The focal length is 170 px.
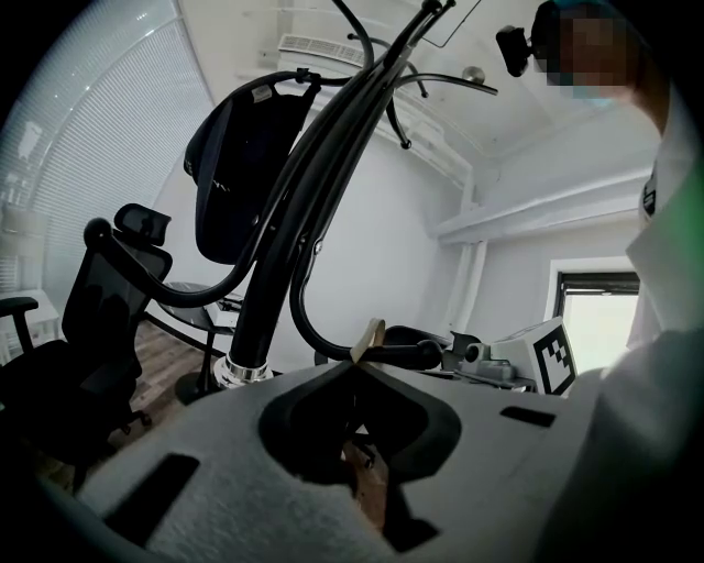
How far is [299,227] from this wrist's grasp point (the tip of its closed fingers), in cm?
10.6

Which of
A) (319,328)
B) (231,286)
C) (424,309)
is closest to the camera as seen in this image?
(231,286)

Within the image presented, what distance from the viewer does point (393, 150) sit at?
1.670 meters

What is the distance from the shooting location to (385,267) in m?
1.660

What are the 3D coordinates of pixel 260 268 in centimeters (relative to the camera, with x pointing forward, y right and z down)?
(11.3, -6.8, -0.8)

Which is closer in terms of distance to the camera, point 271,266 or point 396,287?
point 271,266

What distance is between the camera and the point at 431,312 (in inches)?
71.54

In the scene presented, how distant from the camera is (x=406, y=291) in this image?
1723 mm

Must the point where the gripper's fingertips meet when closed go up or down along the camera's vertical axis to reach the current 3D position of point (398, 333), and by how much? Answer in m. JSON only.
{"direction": "down", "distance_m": 0.151}

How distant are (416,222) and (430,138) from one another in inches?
36.33

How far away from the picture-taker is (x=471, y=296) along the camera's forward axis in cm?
135.6

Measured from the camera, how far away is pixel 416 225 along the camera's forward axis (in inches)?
68.71

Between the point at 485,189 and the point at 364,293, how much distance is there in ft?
6.144

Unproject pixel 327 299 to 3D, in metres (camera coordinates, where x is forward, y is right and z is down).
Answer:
(1.526, -0.237, 0.185)

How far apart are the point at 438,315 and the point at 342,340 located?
115.2 centimetres

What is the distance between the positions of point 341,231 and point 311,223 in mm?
1492

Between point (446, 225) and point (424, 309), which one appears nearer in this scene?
point (446, 225)

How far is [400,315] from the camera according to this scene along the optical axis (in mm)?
1709

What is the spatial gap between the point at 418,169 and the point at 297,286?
2260 millimetres

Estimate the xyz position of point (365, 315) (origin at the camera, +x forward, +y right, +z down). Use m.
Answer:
(1.610, 0.128, 0.348)

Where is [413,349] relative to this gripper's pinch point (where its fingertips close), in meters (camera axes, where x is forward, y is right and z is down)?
(0.003, 0.036, -0.003)

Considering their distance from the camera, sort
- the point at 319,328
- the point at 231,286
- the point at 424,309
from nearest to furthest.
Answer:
the point at 231,286 < the point at 319,328 < the point at 424,309

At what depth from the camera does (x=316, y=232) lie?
0.403 feet

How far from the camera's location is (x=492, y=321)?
1.197 metres

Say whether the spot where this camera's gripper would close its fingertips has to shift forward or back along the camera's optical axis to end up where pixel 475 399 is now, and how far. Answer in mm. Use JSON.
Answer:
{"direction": "back", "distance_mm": 61}

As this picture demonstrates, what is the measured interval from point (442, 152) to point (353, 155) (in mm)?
2005
